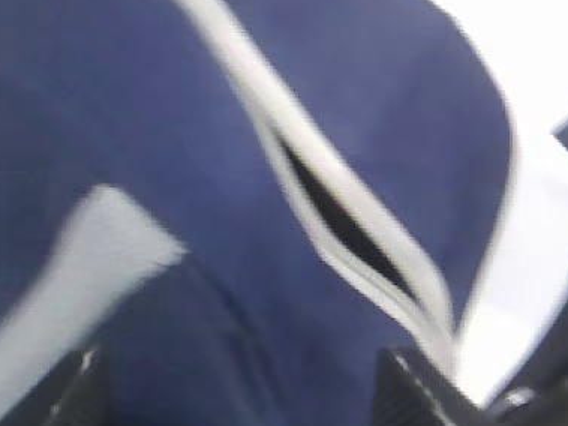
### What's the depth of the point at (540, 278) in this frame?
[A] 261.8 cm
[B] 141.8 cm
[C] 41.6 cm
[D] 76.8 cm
C

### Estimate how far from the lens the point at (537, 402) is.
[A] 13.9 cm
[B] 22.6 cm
B

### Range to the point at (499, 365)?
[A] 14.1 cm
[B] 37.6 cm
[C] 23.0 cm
B

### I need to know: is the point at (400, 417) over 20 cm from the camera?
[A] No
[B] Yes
A

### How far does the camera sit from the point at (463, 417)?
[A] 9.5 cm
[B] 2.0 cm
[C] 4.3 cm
A

